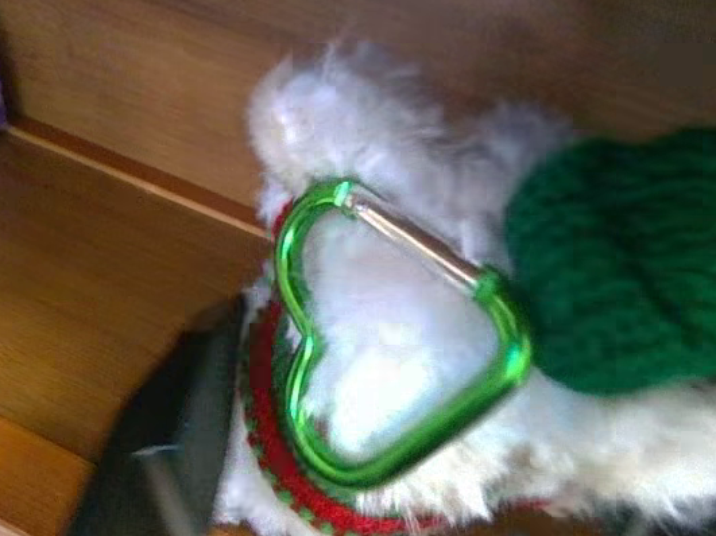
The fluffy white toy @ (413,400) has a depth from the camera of 78 mm.
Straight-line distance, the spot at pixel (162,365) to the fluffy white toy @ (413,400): 39 mm.
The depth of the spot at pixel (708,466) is 66 mm.
